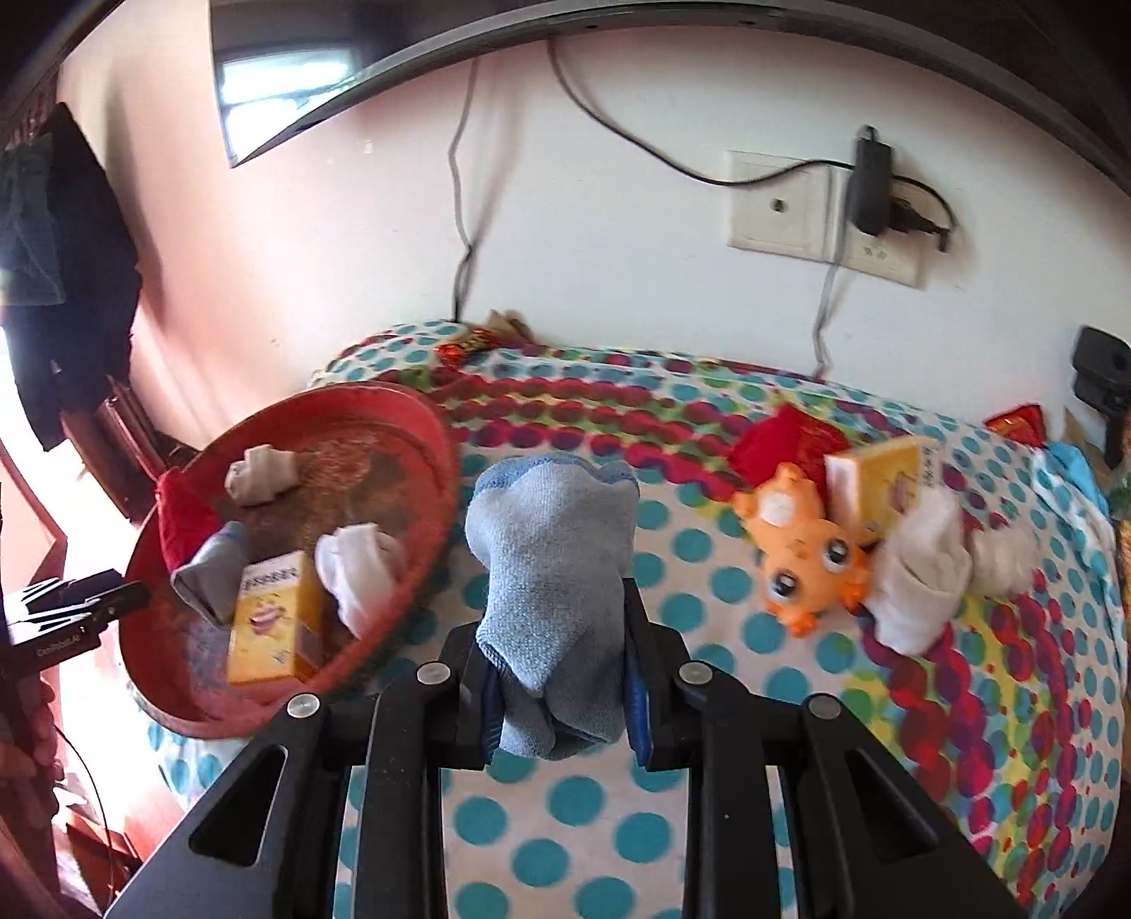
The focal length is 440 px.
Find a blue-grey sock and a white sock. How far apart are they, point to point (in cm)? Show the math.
Blue-grey sock: pixel (555, 552), depth ≈ 9.5 cm
White sock: pixel (919, 587), depth ≈ 14.7 cm
Difference across the image ≈ 17.0 cm
Depth difference = 14.7 - 9.5 = 5.2 cm
Straight-line distance = √(difference across the image² + depth difference²) = √(17.0² + 5.2²) = 17.8 cm
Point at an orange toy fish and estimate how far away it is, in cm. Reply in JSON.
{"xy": [806, 559], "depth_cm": 18.1}
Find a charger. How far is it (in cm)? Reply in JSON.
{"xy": [871, 186], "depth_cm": 18.3}
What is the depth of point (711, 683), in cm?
7.1
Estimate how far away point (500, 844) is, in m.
0.138
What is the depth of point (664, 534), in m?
0.253
